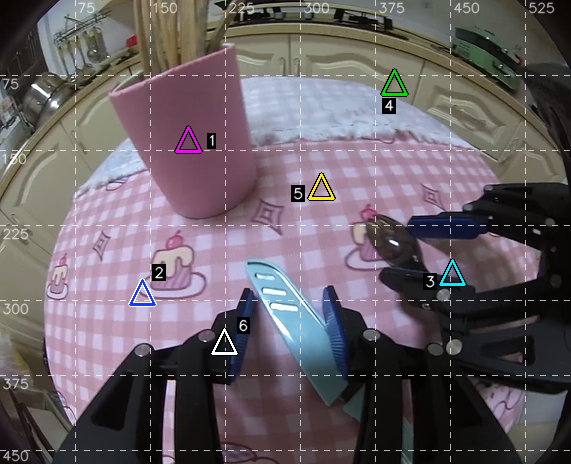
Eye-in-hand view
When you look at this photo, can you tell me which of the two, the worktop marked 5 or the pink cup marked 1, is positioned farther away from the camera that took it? The worktop is the farther one.
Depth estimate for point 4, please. It's 47.9 centimeters away.
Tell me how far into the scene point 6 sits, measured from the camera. Point 6 sits about 7.6 centimeters away.
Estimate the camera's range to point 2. About 12.8 centimeters from the camera.
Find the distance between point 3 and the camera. About 12.8 centimeters.
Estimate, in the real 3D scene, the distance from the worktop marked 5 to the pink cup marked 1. They're about 10.6 centimeters apart.
